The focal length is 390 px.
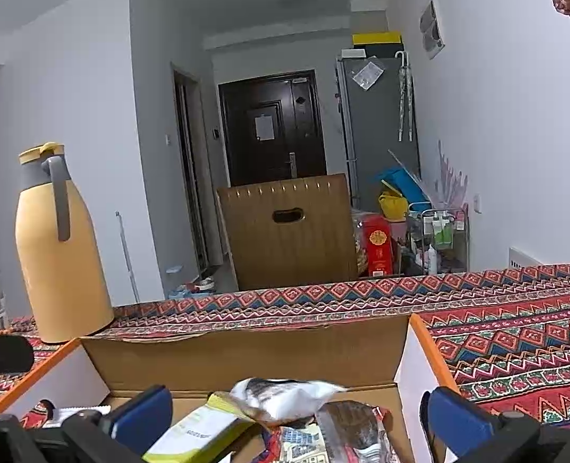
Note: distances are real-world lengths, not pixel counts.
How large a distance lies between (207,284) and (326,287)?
2.64 metres

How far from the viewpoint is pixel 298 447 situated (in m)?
0.19

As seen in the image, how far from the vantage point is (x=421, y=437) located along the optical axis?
22.1cm

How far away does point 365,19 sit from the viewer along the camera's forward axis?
11.129 ft

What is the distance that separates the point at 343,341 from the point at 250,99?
4756mm

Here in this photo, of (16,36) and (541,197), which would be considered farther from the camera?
(16,36)

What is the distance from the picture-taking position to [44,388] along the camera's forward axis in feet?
0.91

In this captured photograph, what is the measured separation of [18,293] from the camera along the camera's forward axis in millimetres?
2931

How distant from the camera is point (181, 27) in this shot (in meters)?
3.59

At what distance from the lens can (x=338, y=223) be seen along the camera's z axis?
1.17 metres

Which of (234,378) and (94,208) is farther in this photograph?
(94,208)

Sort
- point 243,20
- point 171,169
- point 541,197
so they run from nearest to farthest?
point 541,197, point 171,169, point 243,20

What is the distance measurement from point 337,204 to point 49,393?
3.271 ft

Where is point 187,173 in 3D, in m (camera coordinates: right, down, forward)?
(-0.918, -0.563, 3.651)

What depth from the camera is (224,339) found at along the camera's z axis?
32.8cm

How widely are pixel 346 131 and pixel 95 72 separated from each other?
1977 millimetres

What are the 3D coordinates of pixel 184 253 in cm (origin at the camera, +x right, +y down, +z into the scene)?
(-86.0, 17.5, 330.3)

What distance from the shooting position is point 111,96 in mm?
2589

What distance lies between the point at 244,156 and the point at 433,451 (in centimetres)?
480.4

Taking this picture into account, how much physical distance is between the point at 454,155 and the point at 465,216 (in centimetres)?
37.0

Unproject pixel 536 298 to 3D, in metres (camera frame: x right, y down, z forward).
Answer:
(0.350, 0.081, 0.461)

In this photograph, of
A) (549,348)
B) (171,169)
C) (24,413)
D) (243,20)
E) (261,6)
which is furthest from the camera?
(243,20)

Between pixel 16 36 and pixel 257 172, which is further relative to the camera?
pixel 257 172
